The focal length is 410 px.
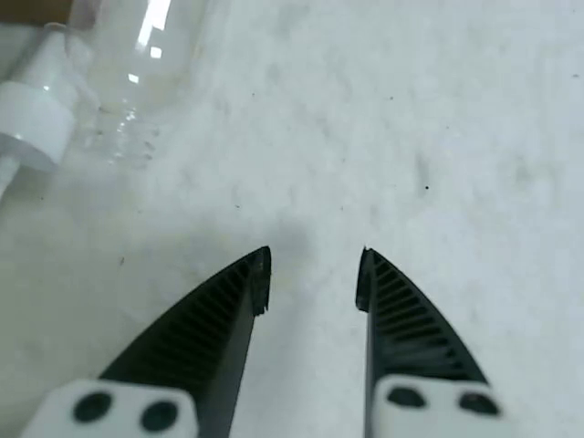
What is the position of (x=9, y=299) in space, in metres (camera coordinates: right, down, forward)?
(-0.094, 0.026, 0.131)

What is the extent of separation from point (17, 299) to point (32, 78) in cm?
6.9

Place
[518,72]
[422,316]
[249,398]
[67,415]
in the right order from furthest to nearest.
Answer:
[518,72]
[249,398]
[422,316]
[67,415]

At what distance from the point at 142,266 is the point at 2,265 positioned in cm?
4.3

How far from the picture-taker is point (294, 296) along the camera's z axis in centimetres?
14.5

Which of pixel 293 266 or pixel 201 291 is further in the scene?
pixel 293 266

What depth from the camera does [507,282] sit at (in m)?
0.157

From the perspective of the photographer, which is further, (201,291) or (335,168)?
(335,168)

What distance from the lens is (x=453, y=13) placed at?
0.548 feet

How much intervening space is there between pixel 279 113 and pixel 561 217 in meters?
0.118

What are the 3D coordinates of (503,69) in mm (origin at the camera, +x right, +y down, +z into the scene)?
(81, -61, 167)

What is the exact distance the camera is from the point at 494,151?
6.40 inches

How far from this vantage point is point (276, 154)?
0.490 ft

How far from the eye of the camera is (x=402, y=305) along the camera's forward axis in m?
0.106

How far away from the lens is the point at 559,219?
0.163 meters

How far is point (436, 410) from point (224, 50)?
0.439 feet

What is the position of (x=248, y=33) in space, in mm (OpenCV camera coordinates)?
(-20, -69, 153)

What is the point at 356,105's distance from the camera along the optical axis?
15.6 cm

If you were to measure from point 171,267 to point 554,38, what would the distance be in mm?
179

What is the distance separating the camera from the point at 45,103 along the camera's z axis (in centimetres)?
12.9

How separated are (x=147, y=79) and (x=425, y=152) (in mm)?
105

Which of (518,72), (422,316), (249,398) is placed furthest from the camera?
(518,72)
